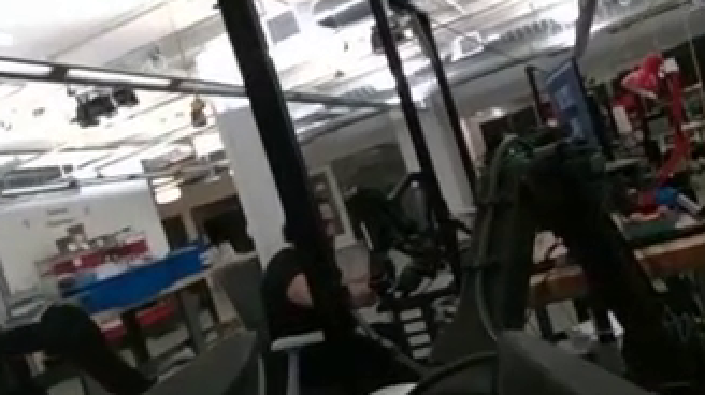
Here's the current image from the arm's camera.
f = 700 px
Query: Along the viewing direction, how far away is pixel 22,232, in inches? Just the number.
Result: 208.8
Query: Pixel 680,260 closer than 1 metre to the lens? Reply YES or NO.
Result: NO.
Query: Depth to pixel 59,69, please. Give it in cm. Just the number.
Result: 369.6
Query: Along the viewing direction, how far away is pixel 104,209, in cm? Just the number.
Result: 553.8
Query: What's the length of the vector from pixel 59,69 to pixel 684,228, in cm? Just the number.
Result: 311.0
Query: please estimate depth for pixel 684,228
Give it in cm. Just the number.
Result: 205.4
